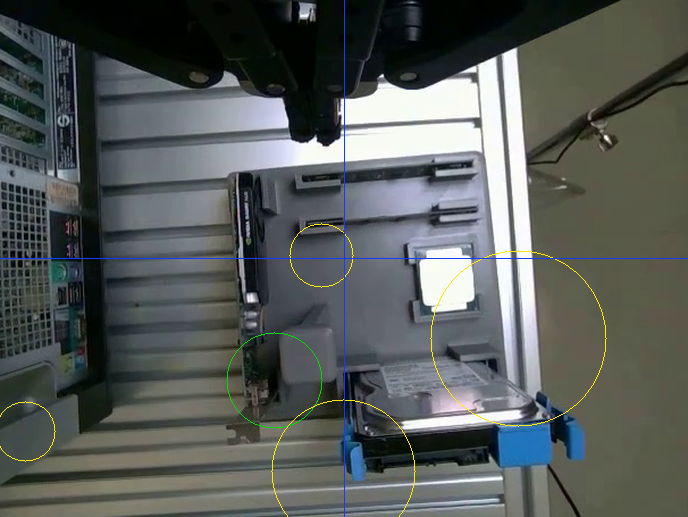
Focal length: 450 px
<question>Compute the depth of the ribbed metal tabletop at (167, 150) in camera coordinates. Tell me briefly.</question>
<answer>Estimated at 0.38m.</answer>
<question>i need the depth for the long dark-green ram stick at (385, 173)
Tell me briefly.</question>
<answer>Somewhere near 0.37m.</answer>
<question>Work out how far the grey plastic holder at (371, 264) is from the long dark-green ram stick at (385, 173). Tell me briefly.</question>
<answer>Looks like 0.08m.</answer>
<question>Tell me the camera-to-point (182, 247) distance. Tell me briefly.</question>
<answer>Around 0.38m.</answer>
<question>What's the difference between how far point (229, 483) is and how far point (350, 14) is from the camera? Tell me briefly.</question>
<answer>About 0.30m.</answer>
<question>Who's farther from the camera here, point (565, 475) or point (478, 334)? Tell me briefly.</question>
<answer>Point (565, 475) lies farther out.</answer>
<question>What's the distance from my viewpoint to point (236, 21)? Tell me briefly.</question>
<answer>About 0.08m from the camera.</answer>
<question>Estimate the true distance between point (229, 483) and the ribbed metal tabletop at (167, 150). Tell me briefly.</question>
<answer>roughly 0.28m</answer>
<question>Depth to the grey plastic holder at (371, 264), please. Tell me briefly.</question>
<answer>Its depth is about 0.37m.</answer>
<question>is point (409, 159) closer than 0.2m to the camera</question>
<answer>Nope.</answer>
